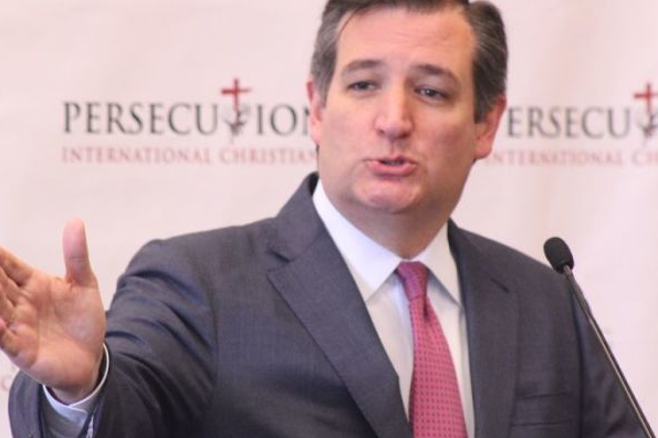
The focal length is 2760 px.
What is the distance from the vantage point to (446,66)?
531 centimetres

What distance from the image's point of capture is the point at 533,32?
7.00 meters

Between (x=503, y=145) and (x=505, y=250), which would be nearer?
(x=505, y=250)

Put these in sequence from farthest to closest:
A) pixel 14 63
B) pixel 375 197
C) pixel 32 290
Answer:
pixel 14 63, pixel 375 197, pixel 32 290

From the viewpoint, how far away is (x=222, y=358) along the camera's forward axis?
476 cm

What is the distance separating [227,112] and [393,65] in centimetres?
148

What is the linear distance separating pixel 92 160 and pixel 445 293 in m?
1.44

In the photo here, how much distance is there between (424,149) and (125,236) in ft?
4.95

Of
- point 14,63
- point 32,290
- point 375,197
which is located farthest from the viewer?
point 14,63

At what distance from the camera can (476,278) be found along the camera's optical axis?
5409mm

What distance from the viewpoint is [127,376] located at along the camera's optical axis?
4316mm

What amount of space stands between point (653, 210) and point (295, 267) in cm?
213

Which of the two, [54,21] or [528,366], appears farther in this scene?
[54,21]

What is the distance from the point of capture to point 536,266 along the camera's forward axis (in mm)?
5809

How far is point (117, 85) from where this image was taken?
6.53 m

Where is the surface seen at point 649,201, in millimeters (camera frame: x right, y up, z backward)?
(813, 43, -7006)

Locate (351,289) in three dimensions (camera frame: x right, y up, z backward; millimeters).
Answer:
(40, -127, -5009)

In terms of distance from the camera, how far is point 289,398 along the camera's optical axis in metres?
4.76

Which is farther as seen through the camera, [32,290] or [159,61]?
[159,61]

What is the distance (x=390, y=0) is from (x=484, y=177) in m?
1.65

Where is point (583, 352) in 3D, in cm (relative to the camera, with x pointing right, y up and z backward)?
(51, -26, -549)

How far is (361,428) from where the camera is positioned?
4760 millimetres

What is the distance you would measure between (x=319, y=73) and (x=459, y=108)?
32 centimetres
